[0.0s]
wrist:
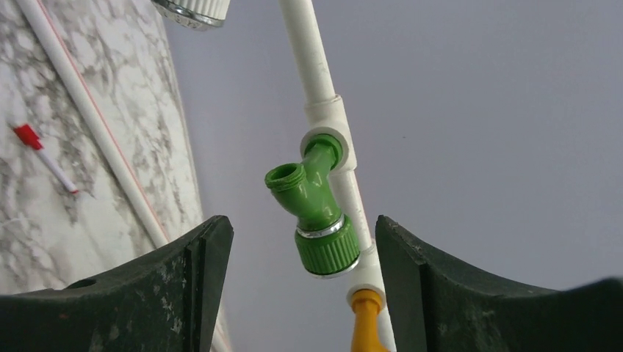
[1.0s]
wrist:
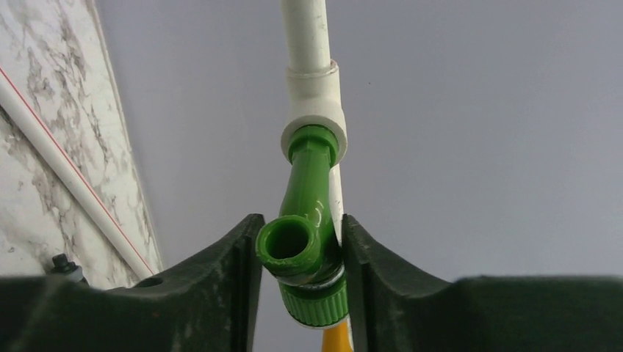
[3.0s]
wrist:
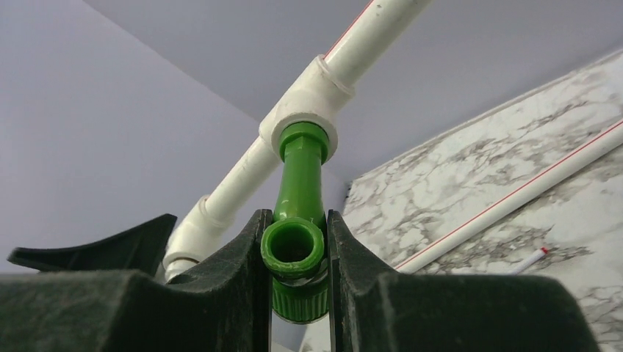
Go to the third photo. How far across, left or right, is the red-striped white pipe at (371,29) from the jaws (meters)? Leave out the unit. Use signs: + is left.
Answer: -0.036
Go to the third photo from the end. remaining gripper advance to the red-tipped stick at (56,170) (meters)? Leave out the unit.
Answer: 0.197
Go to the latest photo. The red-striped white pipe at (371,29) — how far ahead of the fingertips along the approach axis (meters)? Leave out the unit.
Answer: 0.086
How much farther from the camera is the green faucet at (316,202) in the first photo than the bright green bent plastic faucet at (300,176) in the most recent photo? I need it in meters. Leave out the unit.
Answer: 0.028
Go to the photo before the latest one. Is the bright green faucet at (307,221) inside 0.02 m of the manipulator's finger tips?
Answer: nope
